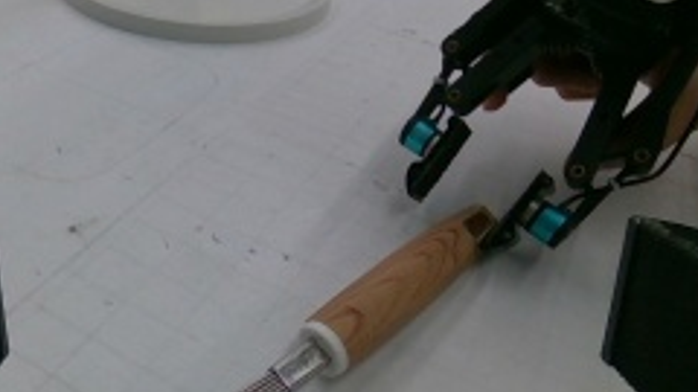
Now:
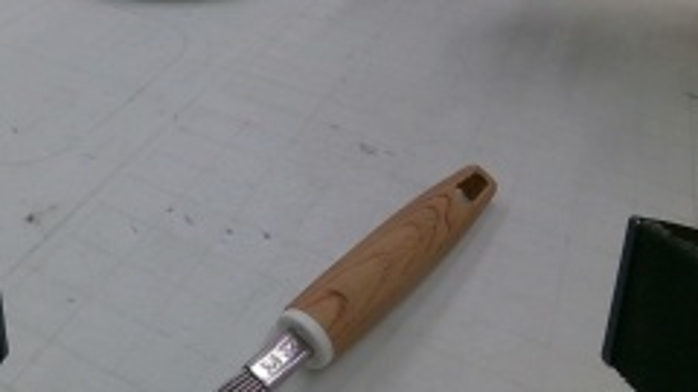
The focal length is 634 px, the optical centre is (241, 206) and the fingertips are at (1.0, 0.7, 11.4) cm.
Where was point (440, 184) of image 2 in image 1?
[448, 220]
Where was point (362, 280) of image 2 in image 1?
[377, 300]
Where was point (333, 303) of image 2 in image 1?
[350, 318]
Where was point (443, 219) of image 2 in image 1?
[450, 251]
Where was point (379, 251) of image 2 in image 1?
[393, 275]
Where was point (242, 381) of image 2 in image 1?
[268, 382]
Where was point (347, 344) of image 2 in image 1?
[361, 356]
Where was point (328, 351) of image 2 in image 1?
[344, 361]
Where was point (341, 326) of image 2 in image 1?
[357, 340]
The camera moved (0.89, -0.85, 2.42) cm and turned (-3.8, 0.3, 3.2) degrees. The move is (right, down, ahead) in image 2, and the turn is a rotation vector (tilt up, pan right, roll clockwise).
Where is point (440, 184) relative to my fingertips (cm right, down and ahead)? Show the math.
In image 1: (448, 220)
Lens distortion: small
With the camera's turn undone = (448, 220) rotated by (3.8, -0.3, -3.2) degrees = (444, 166)
Shift in y = 166 − 184 = -18 px
Pixels from centre = 166 − 206 = -40 px
Depth = (focal length × move down − pixels from centre × move ahead) / shift = (634 × (-0.85) − (-40) × 2.42) / (-18) = (-538.9 − (-96.8)) / (-18) = -442.1 / (-18) = 24.6 cm
Right of the camera = (x − centre x) × depth / focal length = (440 − 241) × 24.6 / 634 = 7.7 cm
Down from the camera = (y − centre y) × depth / focal length = (184 − 206) × 24.6 / 634 = -0.9 cm
From the fingertips = (right, down, depth) − fingertips = (7.7, -0.9, 24.6) − (1.0, 0.7, 11.4) = (6.7, -1.6, 13.2) cm
If I closed now, would that point be between the fingertips? no
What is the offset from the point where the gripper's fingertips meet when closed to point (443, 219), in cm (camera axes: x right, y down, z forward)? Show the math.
In image 1: (450, 251)
Lens distortion: small, but the shift is too small to rely on once the turn is undone
Estimated depth ≈ 23.2 cm
Right of the camera = (x − centre x) × depth / focal length = (443 − 241) × 23.2 / 634 = 7.4 cm
Down from the camera = (y − centre y) × depth / focal length = (219 − 206) × 23.2 / 634 = 0.5 cm
From the fingertips = (right, down, depth) − fingertips = (7.4, 0.5, 23.2) − (1.0, 0.7, 11.4) = (6.4, -0.2, 11.8) cm
If I closed now, would that point be between the fingertips? no
